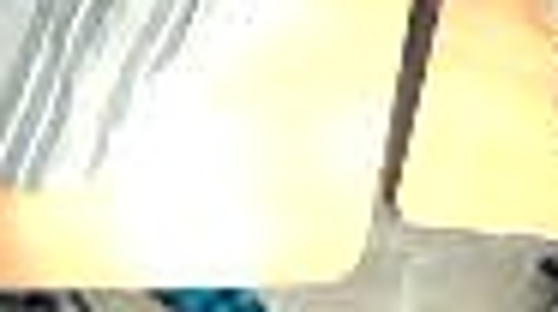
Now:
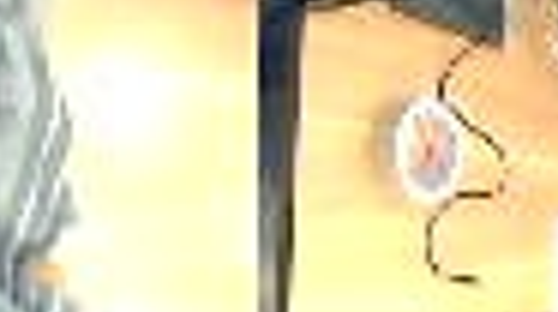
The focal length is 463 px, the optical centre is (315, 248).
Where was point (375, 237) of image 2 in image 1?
[515, 47]
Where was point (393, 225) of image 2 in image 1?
[534, 41]
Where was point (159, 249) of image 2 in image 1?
out of view
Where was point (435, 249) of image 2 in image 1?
out of view
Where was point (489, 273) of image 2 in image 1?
out of view
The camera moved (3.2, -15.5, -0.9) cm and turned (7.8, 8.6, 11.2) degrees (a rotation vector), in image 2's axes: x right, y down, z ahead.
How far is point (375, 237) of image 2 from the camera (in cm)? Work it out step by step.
Same point in image 1: (515, 47)
Lens distortion: too large to triangulate
Depth: about 44.6 cm
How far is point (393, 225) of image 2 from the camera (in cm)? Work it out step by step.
Same point in image 1: (534, 41)
Lens distortion: too large to triangulate
Depth: about 46.0 cm
